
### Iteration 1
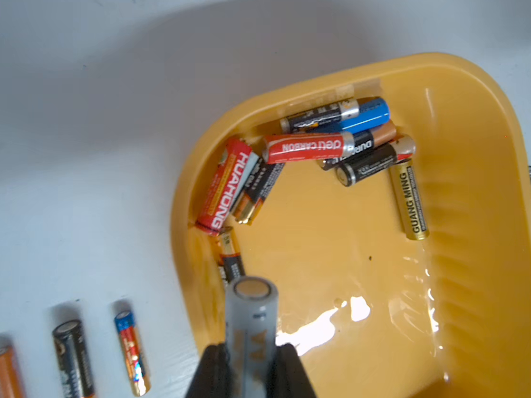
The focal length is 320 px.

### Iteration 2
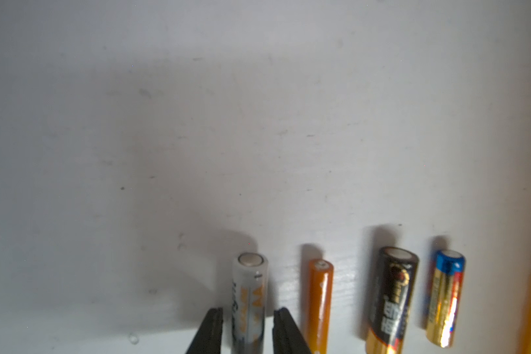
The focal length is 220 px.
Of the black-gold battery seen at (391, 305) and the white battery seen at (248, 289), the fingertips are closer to the white battery.
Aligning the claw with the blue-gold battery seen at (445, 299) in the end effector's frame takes 3 in to the right and 0 in up.
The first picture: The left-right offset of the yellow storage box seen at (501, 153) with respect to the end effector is 5 in to the right.
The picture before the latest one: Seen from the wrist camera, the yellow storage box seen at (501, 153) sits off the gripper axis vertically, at 1 in up.
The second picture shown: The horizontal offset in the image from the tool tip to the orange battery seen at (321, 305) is 1 in to the right.
